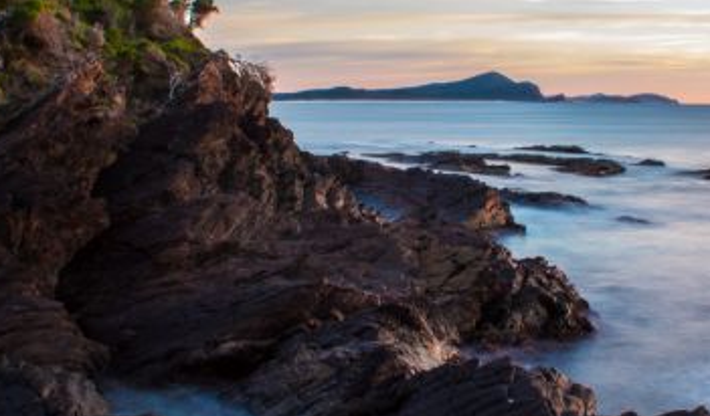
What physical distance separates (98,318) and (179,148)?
6780 millimetres

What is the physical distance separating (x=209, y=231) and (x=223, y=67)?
485 inches

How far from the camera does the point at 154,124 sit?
2970cm

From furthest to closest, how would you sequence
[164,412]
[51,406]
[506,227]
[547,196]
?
[547,196], [506,227], [164,412], [51,406]

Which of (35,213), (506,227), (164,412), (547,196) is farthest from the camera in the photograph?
(547,196)

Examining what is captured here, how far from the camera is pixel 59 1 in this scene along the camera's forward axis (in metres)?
38.8

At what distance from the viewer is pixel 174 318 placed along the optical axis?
22061mm

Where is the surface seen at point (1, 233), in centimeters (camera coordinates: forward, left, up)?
(2243, 770, -56)

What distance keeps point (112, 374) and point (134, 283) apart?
293cm

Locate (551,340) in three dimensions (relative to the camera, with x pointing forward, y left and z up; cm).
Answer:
(2597, -524, -354)

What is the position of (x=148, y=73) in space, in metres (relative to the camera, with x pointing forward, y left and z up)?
(34.13, 6.90, 4.52)

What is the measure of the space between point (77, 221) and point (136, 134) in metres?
6.12

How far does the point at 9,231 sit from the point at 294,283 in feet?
20.7

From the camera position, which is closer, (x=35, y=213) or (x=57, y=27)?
(x=35, y=213)

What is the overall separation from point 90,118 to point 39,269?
503 centimetres

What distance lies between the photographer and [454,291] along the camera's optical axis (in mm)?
26241

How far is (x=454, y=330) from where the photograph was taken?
24.3m

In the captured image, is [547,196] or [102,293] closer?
[102,293]

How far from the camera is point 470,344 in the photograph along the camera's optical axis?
24954 millimetres

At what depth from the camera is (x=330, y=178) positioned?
125 feet

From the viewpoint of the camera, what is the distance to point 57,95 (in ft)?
84.5

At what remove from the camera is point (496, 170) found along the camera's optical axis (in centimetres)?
7213

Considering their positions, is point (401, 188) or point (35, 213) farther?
point (401, 188)
